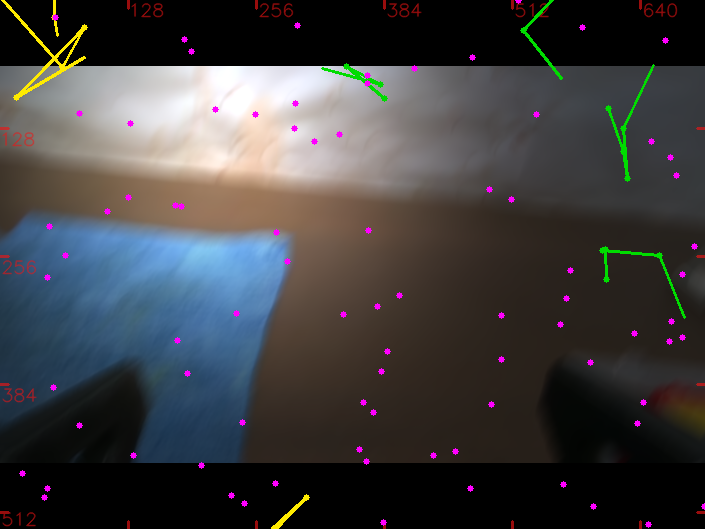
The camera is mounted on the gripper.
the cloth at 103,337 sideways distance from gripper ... 191 millimeters left
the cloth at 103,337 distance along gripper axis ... 167 millimeters
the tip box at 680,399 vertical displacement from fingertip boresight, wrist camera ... 144 millimeters down
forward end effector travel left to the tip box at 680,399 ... 138 millimeters
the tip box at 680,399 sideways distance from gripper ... 222 millimeters right
